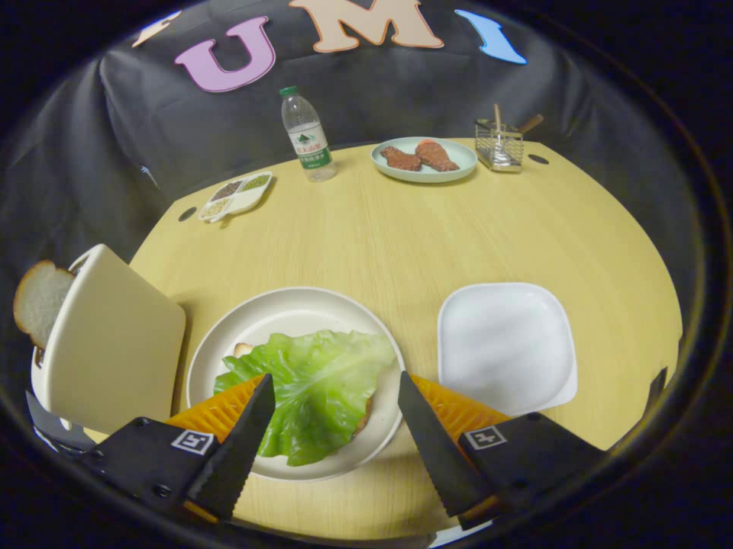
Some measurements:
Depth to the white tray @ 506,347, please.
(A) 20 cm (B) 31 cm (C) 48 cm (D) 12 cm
(A)

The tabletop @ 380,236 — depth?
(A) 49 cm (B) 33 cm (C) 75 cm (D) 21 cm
(B)

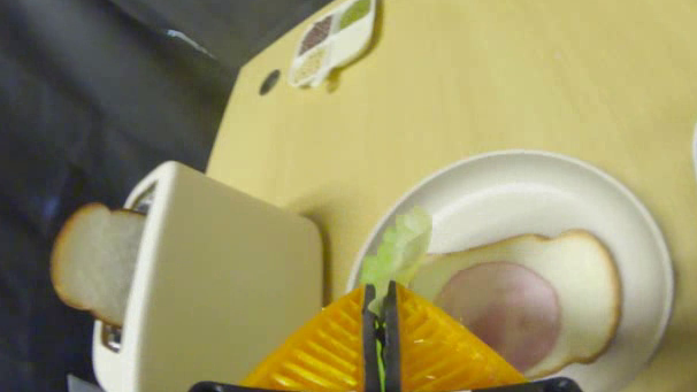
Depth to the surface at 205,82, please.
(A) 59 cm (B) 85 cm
(B)

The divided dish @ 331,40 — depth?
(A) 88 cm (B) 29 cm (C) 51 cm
(C)

